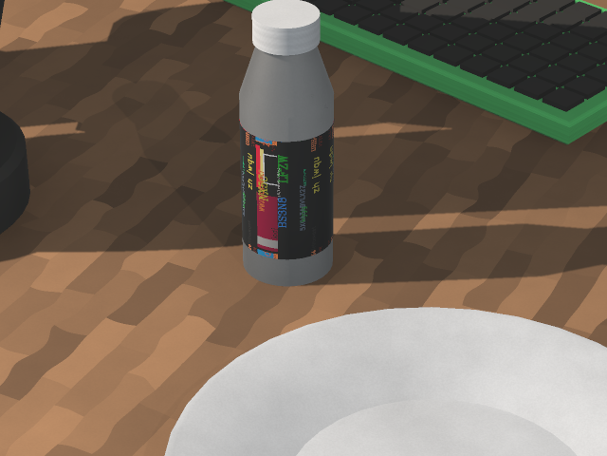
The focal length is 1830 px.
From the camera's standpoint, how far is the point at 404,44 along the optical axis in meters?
1.038

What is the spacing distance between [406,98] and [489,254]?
162 mm

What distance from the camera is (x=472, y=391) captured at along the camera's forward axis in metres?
0.778

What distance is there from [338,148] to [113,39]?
0.604ft

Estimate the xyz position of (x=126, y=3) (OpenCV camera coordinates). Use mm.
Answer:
(-108, -137, 1119)

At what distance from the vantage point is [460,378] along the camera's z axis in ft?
2.568

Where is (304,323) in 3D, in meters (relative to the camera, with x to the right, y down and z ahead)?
(0.001, 0.043, 0.832)

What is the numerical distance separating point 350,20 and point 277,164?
25.8 centimetres

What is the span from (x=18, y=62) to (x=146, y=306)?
263 millimetres

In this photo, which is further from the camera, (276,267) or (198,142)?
(198,142)

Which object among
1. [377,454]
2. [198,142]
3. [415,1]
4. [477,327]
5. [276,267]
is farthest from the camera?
[415,1]

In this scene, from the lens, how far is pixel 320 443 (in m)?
0.752

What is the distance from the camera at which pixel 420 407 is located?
772 mm

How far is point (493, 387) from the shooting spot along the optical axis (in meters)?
0.778

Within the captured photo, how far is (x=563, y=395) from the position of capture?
2.522ft

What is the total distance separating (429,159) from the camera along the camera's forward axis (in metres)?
0.958

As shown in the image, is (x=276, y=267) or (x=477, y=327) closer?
(x=477, y=327)

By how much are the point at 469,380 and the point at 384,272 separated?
10.2 centimetres

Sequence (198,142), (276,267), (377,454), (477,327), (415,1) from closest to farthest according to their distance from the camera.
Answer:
(377,454), (477,327), (276,267), (198,142), (415,1)

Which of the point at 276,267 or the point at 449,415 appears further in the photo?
the point at 276,267

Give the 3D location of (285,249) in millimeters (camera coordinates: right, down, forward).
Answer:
(-9, 10, 846)

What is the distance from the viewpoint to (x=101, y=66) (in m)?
1.047

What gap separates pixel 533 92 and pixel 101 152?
0.234 m
